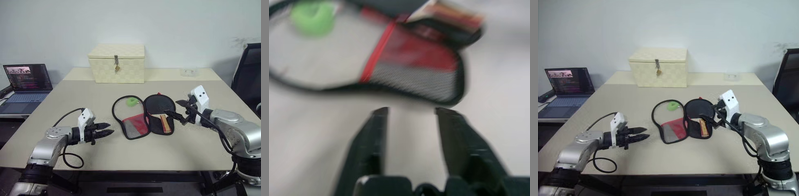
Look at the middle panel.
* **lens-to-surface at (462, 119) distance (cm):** 8.2
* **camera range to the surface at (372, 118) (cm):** 8.0
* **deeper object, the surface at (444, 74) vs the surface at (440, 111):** surface at (444, 74)
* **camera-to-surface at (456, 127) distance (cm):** 7.6
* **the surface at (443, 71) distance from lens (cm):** 19.9
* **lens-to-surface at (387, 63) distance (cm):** 19.3
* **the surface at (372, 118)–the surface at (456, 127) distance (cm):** 4.1
